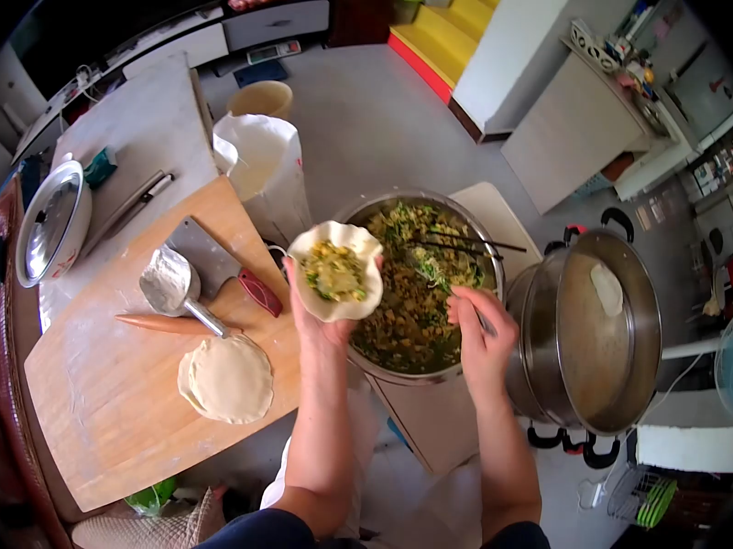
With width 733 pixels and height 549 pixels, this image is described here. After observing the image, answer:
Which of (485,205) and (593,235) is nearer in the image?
(593,235)

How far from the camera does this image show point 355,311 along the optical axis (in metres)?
0.351

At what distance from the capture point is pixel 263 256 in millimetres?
495

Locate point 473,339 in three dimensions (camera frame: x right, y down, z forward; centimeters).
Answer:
(11.4, 6.8, 28.0)

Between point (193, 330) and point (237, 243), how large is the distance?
0.185 m

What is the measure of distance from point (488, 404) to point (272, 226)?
2.100ft

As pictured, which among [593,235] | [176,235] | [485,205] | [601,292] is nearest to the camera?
[593,235]

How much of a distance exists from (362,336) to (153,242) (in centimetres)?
49.2

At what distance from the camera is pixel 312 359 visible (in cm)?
33.1

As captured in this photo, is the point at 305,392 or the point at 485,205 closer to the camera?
the point at 305,392

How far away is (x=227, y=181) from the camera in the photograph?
0.539 m

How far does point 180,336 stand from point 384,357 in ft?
1.257

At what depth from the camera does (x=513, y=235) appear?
61.7cm

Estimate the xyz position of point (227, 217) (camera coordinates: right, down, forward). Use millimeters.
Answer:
(-280, -119, 516)

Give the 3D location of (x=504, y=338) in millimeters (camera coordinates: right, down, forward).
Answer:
(145, 65, 266)

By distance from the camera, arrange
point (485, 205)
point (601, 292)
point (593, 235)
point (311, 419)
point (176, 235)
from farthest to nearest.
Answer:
1. point (485, 205)
2. point (176, 235)
3. point (601, 292)
4. point (593, 235)
5. point (311, 419)

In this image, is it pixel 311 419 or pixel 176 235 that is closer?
pixel 311 419

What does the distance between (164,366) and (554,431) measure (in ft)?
2.548

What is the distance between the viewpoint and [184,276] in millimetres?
461

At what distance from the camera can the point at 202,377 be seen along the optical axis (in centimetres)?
40.6

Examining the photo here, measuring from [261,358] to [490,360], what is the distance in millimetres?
359

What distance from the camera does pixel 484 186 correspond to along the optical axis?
649 millimetres

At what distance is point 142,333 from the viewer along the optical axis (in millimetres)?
425
